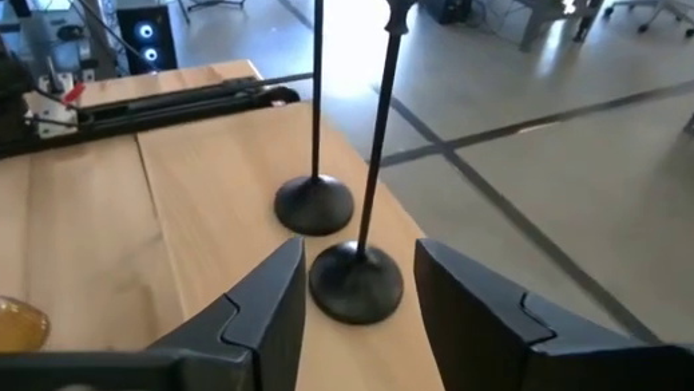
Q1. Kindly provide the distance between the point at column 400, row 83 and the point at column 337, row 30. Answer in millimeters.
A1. 901 millimeters.

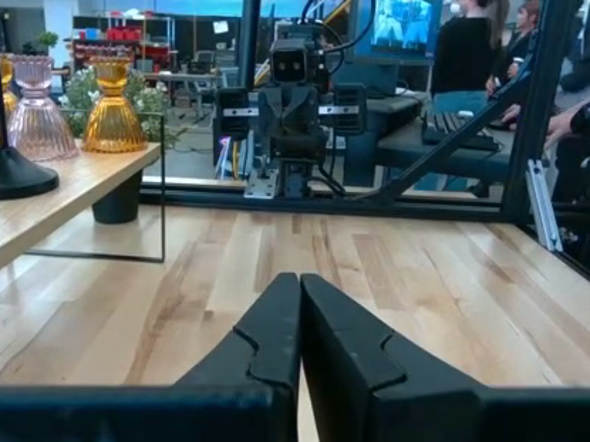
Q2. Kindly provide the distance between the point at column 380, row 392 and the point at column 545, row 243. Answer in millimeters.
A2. 540 millimeters.

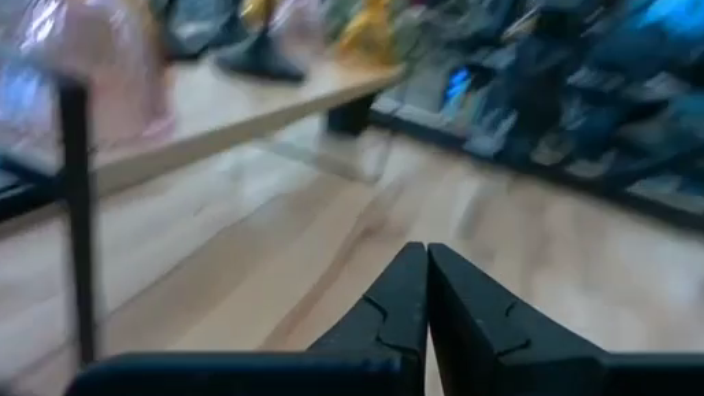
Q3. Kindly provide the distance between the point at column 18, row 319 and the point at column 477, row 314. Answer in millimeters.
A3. 294 millimeters.

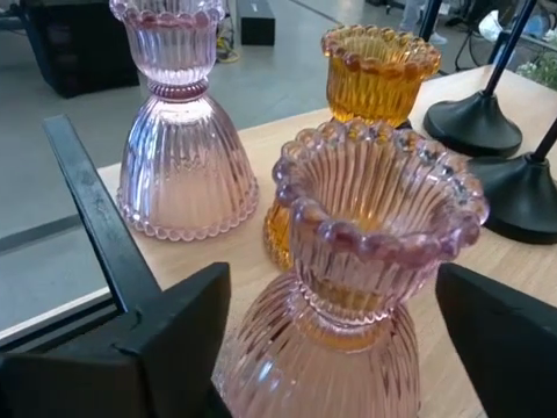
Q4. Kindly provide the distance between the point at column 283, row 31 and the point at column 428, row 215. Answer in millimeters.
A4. 3592 millimeters.

